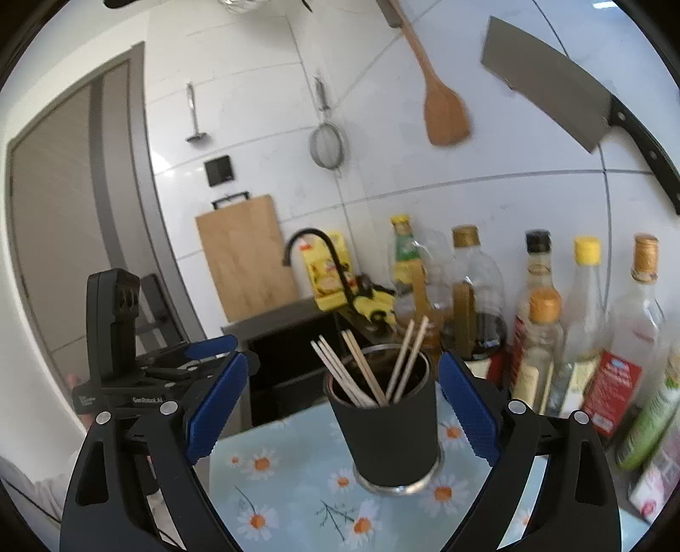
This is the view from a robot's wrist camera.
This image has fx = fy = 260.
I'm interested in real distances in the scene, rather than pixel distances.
- need distance point x=432, y=341 to point x=216, y=169
Tell me briefly.
- The estimated distance from point x=216, y=169 to point x=432, y=341 is 77.8 centimetres.
- need distance point x=386, y=146 to point x=397, y=140
Tell me briefly.
- The estimated distance from point x=397, y=140 to point x=386, y=146 is 4.6 centimetres.
- need distance point x=280, y=282 to point x=379, y=171
Tell me briefly.
- The estimated distance from point x=379, y=171 to point x=280, y=282 is 46.8 centimetres.
- Which is closer: point x=386, y=146, point x=280, y=282? Use a full sentence.
- Measured from the camera, the closer of point x=386, y=146 and point x=280, y=282 is point x=386, y=146.
- Pick the nearer of point x=344, y=377 and point x=216, y=169. Use a full sentence.
- Between point x=344, y=377 and point x=216, y=169, the lens is nearest to point x=344, y=377.
